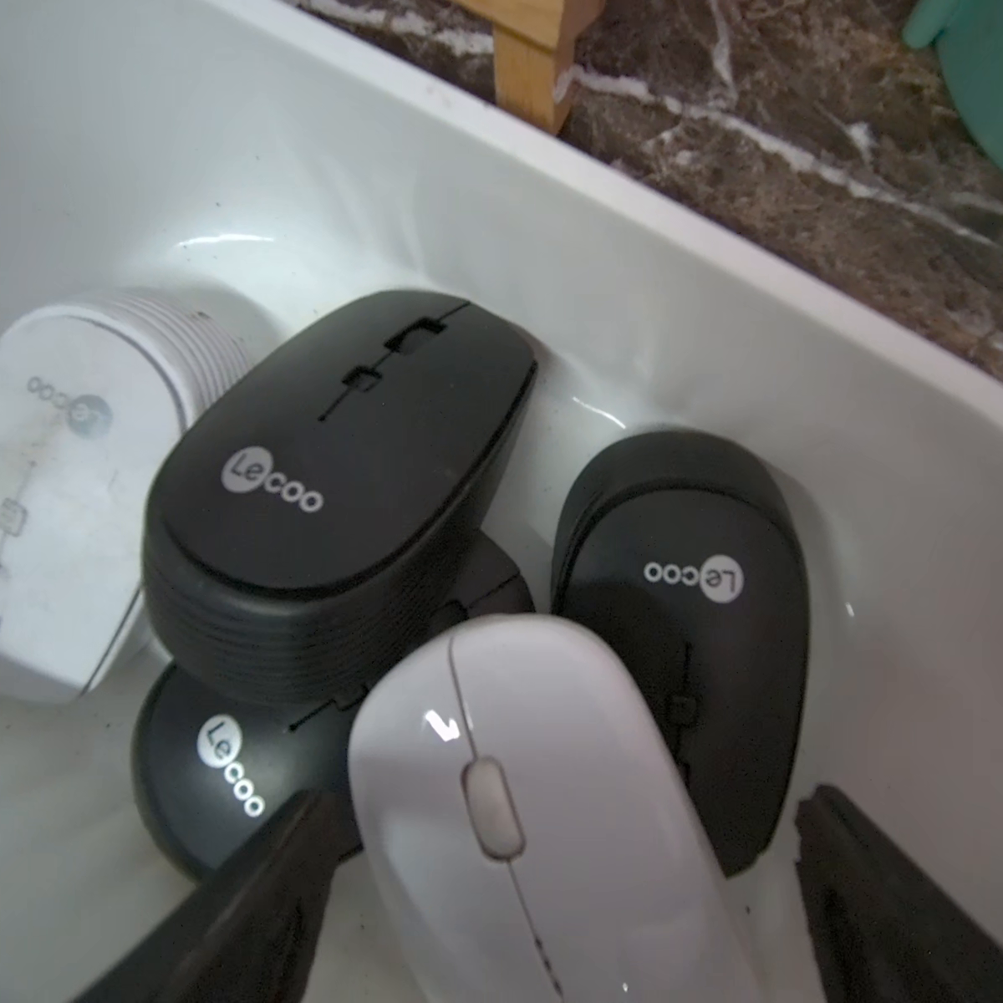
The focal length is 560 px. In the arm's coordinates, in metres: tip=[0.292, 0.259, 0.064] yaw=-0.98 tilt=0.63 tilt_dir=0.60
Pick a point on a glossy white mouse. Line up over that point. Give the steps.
Glossy white mouse: at (516, 695)
Where the gripper would land: (559, 824)
Error right in the image ≈ -0.008 m
Error up in the image ≈ 0.021 m
Image right, in the arm's axes = (cos(yaw), sin(yaw)) = (cos(-0.98), sin(-0.98)) = (0.557, -0.830)
Image up, in the arm's axes = (-sin(yaw), cos(yaw)) = (0.830, 0.557)
Move = error right × image right + error up × image up = -0.008 × (0.557, -0.830) + 0.021 × (0.830, 0.557) = (0.013, 0.018) m
Goal = tip + move = (0.292, 0.259) + (0.013, 0.018) = (0.305, 0.277) m
Distance to move = √(0.013² + 0.018²) = 0.022 m
Already lined up (within 0.02 m)? 0.022 ≥ 0.02, so no
